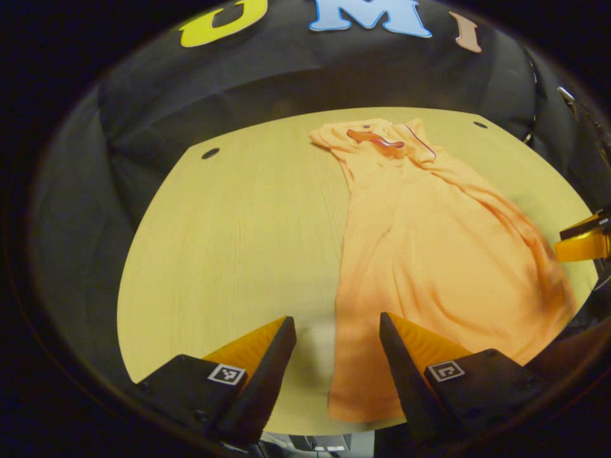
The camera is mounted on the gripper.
<question>What distance is the wooden table @ (233, 242) from the camera at?</question>
<answer>Roughly 26.0 centimeters</answer>
<question>What is the direct line distance between the collar @ (377, 136) and the orange shirt @ (431, 254)?</question>
<answer>Roughly 26.5 centimeters</answer>
<question>Tell me the distance between the camera and the collar @ (377, 136).</question>
<answer>Roughly 32.4 centimeters</answer>
<question>distance camera the orange shirt @ (431, 254)</question>
<answer>Roughly 19.1 centimeters</answer>
